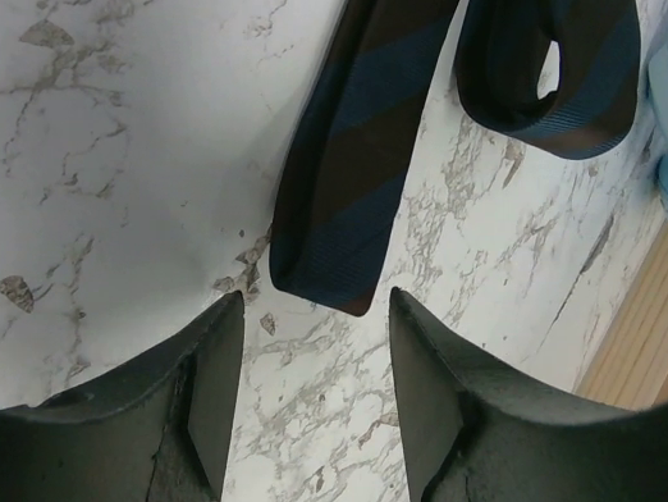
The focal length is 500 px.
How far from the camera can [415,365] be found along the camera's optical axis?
108 millimetres

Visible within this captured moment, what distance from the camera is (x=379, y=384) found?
0.23 m

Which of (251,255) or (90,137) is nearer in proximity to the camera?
(90,137)

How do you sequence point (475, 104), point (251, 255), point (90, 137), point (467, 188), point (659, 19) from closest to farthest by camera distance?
point (90, 137) < point (251, 255) < point (475, 104) < point (467, 188) < point (659, 19)

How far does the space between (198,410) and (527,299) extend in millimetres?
257

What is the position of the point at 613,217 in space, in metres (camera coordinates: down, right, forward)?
(-0.024, 0.200, 0.362)

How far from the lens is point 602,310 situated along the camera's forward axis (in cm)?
40.0

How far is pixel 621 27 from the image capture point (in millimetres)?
190

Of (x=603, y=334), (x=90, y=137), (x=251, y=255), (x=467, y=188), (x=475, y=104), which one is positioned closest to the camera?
(x=90, y=137)

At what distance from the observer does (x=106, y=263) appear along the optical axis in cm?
13.3

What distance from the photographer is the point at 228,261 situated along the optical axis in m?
0.16

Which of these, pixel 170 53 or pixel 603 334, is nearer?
pixel 170 53

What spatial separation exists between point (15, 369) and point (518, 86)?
20.2 cm

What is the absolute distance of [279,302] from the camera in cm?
17.7

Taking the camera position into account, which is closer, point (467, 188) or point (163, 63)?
point (163, 63)

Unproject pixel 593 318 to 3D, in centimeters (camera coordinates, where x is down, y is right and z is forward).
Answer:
(5.2, 20.0, 39.1)

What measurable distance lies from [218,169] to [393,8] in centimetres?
7.8

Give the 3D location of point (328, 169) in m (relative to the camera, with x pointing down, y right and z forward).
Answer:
(-0.025, -0.002, 0.152)

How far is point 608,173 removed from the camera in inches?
13.20

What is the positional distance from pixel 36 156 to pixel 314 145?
7.8cm

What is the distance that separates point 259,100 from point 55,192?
0.206 feet

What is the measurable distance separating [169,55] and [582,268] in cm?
31.6

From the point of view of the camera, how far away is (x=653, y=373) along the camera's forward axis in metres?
0.39
